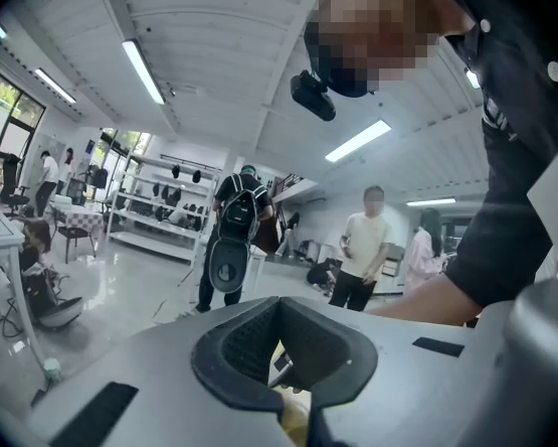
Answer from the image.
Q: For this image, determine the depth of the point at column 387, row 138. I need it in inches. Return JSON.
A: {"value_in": 78.1}
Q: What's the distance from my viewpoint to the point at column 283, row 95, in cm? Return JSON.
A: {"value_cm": 174.6}
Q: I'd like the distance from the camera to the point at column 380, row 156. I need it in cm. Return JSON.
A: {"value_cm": 249.0}
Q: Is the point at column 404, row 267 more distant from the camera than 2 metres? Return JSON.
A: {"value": true}
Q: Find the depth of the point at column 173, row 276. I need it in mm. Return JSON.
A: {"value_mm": 1945}
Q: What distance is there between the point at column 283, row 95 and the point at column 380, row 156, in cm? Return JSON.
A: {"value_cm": 210.1}
